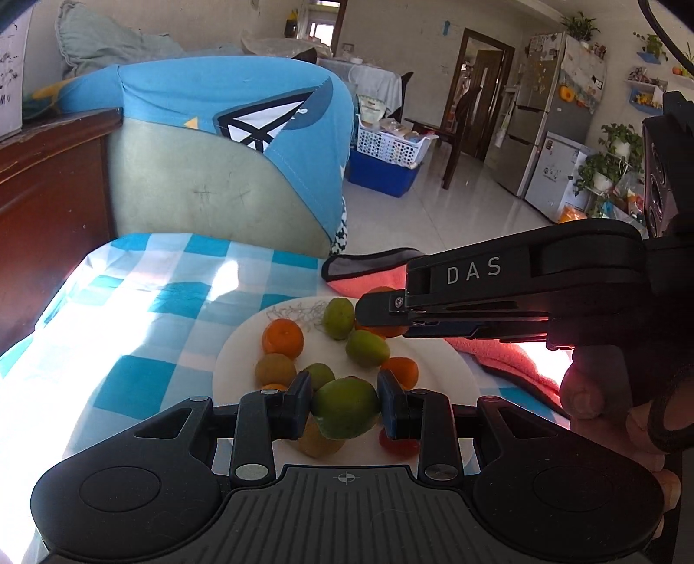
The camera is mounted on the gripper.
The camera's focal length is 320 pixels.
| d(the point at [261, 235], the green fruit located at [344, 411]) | 30.8 cm |
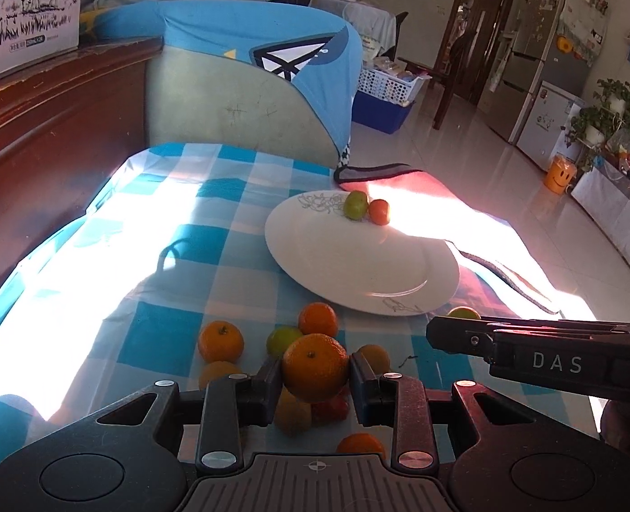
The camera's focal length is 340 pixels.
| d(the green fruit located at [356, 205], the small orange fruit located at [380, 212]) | 2.8 cm |
